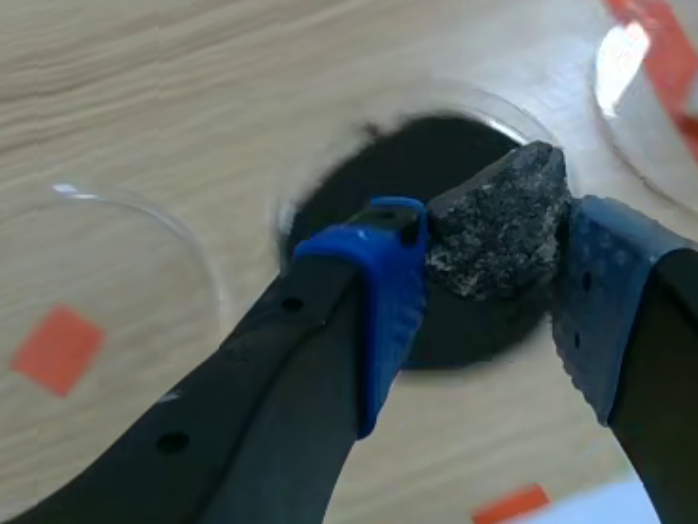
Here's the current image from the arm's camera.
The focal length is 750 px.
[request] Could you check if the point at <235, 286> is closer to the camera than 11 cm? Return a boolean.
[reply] False
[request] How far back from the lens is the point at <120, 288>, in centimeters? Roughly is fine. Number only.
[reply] 22
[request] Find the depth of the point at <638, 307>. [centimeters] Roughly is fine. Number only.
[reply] 11
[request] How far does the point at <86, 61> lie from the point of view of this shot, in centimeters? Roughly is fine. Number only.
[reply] 25
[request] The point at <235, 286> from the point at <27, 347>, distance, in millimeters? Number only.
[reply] 60
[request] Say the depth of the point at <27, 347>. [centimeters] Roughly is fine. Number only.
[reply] 22
